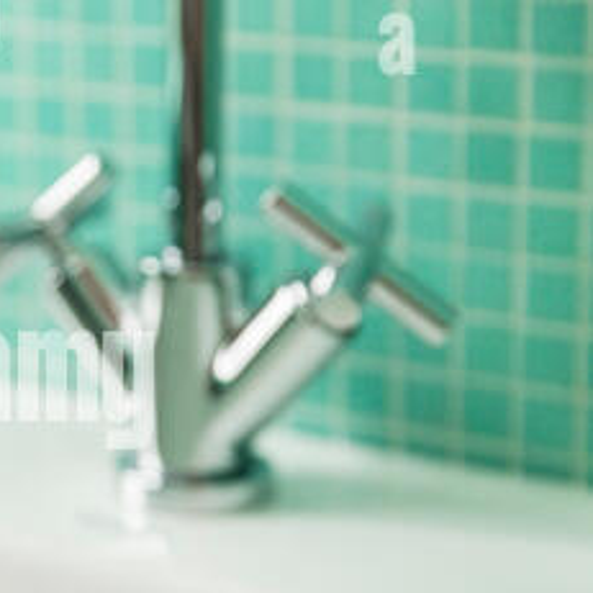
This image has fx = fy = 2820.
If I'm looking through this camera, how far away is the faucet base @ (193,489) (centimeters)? 97
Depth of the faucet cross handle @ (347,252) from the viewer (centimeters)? 93
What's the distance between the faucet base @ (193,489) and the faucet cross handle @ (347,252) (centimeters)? 10
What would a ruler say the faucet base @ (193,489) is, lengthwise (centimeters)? 5
